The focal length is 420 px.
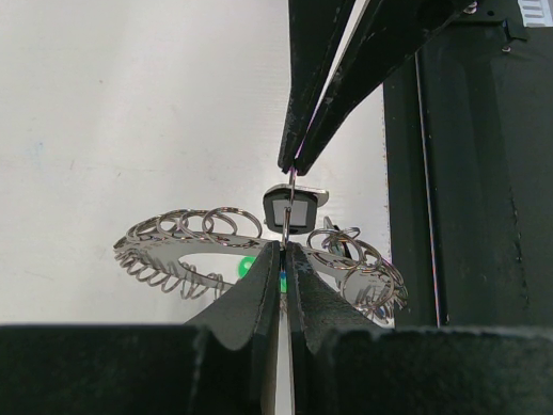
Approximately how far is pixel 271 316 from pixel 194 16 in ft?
1.29

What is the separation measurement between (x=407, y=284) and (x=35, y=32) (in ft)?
1.38

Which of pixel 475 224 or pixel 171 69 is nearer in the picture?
pixel 475 224

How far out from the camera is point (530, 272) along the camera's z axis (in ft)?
1.02

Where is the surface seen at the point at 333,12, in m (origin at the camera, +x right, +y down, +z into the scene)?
(0.014, -0.048, 0.102)

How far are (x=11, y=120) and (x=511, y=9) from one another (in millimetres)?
482

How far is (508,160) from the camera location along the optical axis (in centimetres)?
34.3

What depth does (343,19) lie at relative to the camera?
104 mm

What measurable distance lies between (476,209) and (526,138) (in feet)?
0.27

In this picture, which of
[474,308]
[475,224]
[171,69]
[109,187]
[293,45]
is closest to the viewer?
[293,45]

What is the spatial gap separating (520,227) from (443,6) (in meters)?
0.28

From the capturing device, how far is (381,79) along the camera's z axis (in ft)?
0.37

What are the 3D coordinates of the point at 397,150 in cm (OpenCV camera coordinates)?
(10.5, -4.9, 35.8)

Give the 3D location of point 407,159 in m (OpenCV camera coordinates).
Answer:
(0.112, -0.041, 0.356)

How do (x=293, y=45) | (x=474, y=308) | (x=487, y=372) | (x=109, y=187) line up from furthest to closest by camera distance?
(x=109, y=187)
(x=474, y=308)
(x=293, y=45)
(x=487, y=372)

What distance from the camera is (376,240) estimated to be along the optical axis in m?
0.33

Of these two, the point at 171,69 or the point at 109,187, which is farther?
the point at 171,69

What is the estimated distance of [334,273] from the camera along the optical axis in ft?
0.59

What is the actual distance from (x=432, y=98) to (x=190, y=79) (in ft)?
0.72

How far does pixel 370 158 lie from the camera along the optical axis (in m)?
0.35

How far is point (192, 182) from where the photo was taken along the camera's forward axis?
13.82 inches

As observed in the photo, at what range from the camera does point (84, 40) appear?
40.8 cm

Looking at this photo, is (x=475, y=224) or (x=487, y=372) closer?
(x=487, y=372)
